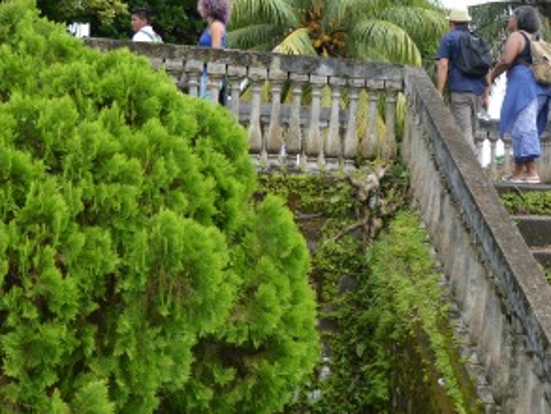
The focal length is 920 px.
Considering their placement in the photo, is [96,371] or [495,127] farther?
[495,127]

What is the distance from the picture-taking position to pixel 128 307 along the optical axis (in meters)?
3.53

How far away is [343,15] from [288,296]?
15.1 metres

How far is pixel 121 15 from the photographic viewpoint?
19.3 m

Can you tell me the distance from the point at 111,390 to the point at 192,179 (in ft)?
2.87

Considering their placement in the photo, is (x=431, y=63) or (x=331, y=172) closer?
(x=331, y=172)

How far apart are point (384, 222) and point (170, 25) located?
14.5 m

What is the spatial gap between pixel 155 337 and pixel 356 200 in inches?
133

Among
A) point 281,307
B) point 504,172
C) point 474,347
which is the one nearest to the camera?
point 281,307

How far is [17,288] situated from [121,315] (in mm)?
388

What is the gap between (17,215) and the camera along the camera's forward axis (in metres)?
3.41

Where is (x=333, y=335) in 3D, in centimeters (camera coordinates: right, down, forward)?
(41, 90, 647)

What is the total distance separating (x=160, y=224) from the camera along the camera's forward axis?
3522mm

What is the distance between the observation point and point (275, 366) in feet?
13.3

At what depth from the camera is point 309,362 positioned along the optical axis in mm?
4249

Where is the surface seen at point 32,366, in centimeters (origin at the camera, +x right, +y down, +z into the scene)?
(-86, 56, 341)

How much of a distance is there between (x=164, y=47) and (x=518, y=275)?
3673 millimetres

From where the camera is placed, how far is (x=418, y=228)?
6.16m

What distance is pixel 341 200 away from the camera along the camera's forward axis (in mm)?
6756

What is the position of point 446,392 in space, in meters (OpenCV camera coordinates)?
(0.91, 0.98, 4.83)

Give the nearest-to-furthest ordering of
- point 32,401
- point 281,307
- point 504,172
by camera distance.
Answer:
point 32,401 < point 281,307 < point 504,172

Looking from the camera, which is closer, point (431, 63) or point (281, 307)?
point (281, 307)

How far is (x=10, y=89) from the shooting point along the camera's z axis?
3813mm
